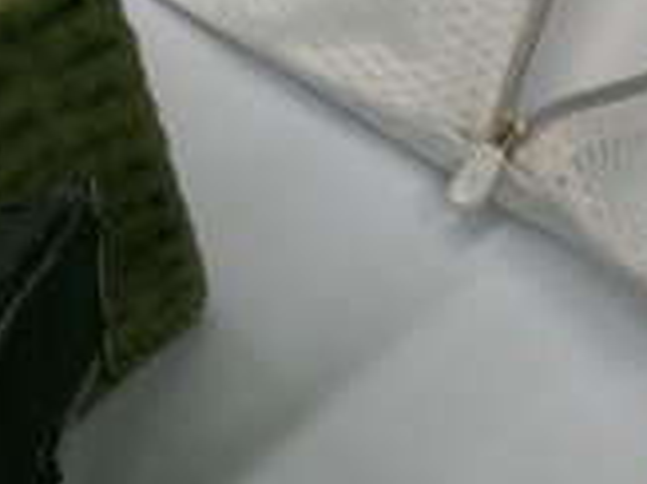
**Question:** How far does the camera sit from pixel (220, 311), in meters? Just the number.
**Answer:** 0.232

**Question:** how far past pixel (17, 458) is pixel (17, 152), depth-wise
[meters] Just the number.
**Answer:** 0.067

**Question:** what is distance of pixel (208, 406) to the camera
[meters] Just the number.
**Answer:** 0.218

**Question:** What's the distance from my viewpoint to pixel (394, 13), in meters? Just the number.
**Answer:** 0.278

**Question:** Let me know whether pixel (240, 160) is farther from the camera than 0.5 m.
**Answer:** No

**Question:** Tell me how far into the scene pixel (633, 148) sits, measured from the camera. [meters] Just the number.
**Answer:** 0.254

